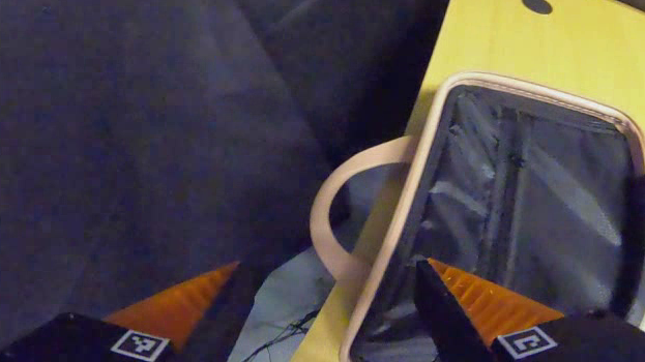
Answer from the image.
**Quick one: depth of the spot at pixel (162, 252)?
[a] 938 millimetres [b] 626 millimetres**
b

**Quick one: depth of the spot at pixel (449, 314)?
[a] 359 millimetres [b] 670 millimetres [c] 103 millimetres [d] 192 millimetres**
c

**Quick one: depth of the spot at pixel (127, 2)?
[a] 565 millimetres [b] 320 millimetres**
b

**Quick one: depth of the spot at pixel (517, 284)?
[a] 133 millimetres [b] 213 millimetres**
b

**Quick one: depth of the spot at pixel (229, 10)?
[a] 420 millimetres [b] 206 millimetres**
a

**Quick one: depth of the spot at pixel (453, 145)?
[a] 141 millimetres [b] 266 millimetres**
b

